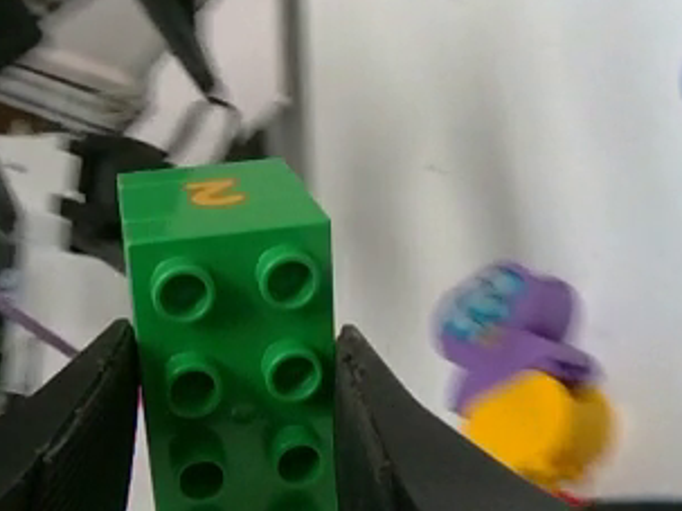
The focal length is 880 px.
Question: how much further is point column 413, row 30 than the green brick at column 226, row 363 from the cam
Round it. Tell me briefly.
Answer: Something like 45 cm.

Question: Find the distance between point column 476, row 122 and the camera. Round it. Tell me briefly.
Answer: That's 51 cm.

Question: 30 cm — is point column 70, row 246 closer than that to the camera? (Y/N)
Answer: N

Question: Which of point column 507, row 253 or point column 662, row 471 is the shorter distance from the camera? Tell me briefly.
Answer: point column 662, row 471

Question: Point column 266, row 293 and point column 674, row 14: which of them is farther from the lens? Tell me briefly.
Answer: Point column 674, row 14 is farther.

